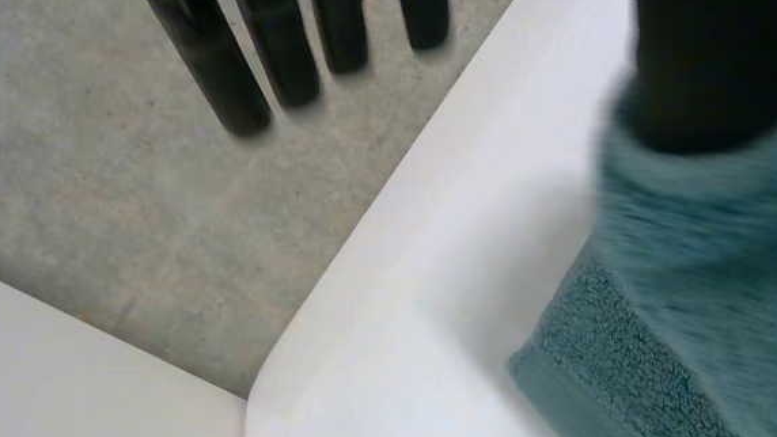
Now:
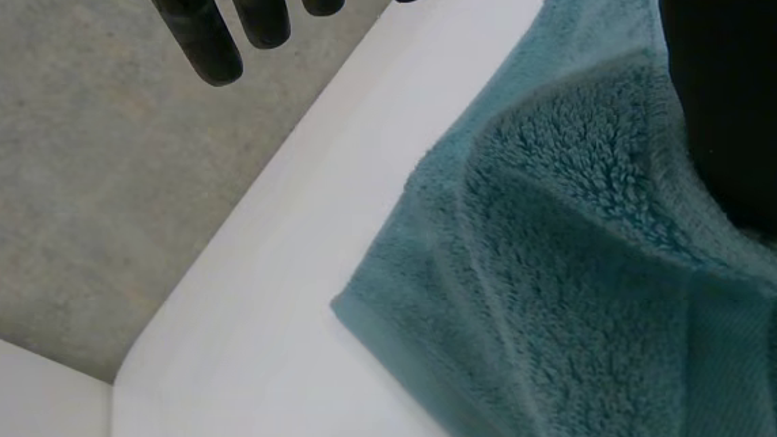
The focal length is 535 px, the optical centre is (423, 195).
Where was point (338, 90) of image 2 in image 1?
[482, 68]
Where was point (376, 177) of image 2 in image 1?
[550, 172]
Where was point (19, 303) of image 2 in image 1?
[157, 311]
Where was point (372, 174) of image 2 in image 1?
[543, 169]
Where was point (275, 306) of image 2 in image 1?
[419, 341]
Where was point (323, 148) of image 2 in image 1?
[469, 138]
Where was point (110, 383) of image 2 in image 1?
[244, 398]
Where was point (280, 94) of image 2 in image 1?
[414, 78]
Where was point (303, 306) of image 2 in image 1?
[458, 349]
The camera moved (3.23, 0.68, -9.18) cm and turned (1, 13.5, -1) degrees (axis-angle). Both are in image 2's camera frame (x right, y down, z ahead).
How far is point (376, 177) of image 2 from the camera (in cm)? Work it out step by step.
Match in image 1: (550, 172)
Lens distortion: small
With the camera's turn undone = (550, 172) rotated by (-1, -13.5, 1) degrees = (422, 183)
Parallax in x = 422 − 376 = 46 px
Pixels from centre = 422 − 423 = -1 px
Depth = (focal length × move right − pixels from centre × move ahead) ÷ parallax = (535 × 3.23 − (-1) × (-9.18)) ÷ 46 = (1728.05 − 9.18) ÷ 46 = 1718.87 ÷ 46 = 37.4 cm
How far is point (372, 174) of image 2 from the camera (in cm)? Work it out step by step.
Match in image 1: (543, 169)
Lens distortion: small
With the camera's turn undone = (543, 169) rotated by (-1, -13.5, 1) degrees = (415, 180)
Parallax in x = 415 − 372 = 43 px
Pixels from centre = 415 − 423 = -8 px
Depth = (focal length × move right − pixels from centre × move ahead) ÷ parallax = (535 × 3.23 − (-8) × (-9.18)) ÷ 43 = (1728.05 − 73.44) ÷ 43 = 1654.61 ÷ 43 = 38.5 cm
